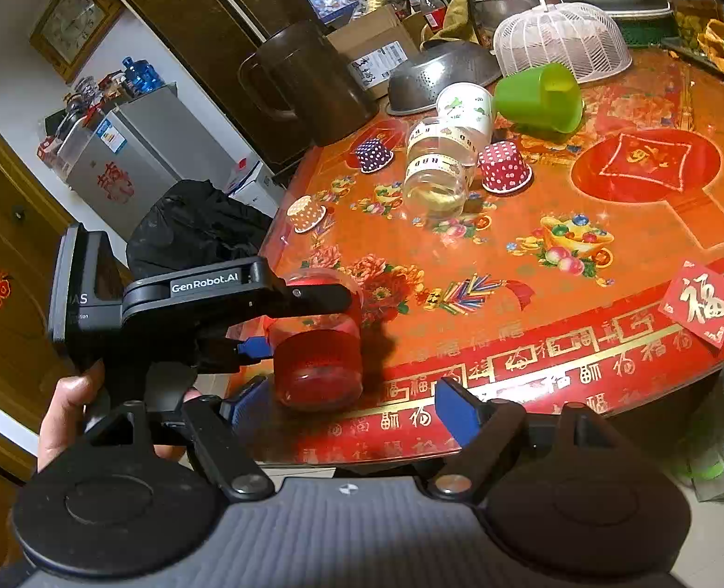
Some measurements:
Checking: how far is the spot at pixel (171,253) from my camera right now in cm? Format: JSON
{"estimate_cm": 109.1}
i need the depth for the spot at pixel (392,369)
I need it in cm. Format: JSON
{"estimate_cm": 23.3}
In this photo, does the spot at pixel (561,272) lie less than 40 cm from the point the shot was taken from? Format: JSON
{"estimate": true}
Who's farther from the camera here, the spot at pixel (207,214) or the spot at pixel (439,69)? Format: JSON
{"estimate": "spot at pixel (207,214)"}
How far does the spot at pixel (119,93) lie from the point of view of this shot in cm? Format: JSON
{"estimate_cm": 111.8}
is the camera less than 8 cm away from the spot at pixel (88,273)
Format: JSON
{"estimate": false}
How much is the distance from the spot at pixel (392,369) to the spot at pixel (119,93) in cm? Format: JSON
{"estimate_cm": 175.9}
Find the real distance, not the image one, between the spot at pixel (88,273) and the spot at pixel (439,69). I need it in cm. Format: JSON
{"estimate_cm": 56.4}
